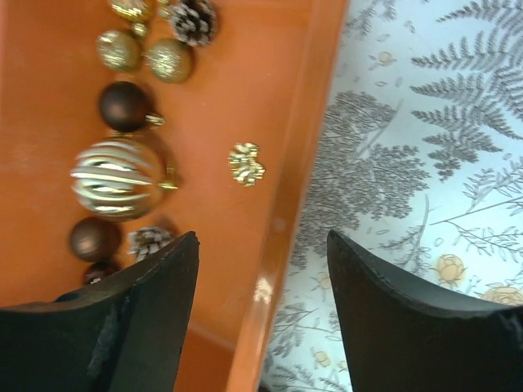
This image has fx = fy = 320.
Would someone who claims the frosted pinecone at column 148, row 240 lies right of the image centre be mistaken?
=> Yes.
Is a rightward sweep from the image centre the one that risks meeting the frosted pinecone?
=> No.
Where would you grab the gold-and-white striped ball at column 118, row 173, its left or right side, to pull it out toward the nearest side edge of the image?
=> Left.
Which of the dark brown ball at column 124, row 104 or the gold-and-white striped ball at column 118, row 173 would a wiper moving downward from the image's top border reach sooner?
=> The dark brown ball.
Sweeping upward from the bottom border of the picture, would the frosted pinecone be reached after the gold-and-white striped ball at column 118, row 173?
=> No.
